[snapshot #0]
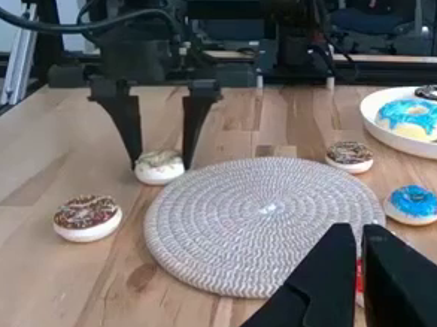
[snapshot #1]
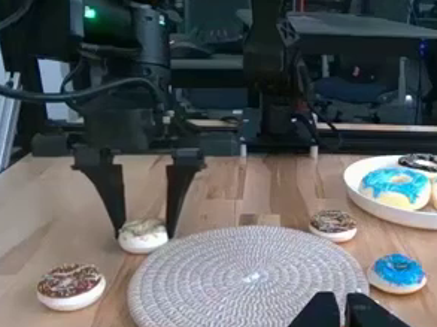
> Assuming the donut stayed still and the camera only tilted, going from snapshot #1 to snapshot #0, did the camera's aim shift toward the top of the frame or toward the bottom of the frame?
toward the bottom of the frame
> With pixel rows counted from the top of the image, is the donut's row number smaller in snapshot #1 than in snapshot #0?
no
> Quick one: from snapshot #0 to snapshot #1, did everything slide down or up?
down
